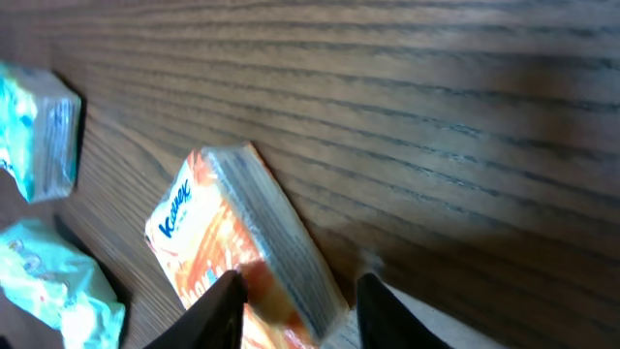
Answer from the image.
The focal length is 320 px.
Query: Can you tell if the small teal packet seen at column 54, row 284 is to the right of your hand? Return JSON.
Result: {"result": false}
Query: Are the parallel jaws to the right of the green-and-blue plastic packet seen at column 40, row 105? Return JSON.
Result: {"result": true}
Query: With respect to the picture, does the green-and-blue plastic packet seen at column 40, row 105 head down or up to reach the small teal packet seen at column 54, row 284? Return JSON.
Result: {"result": "down"}
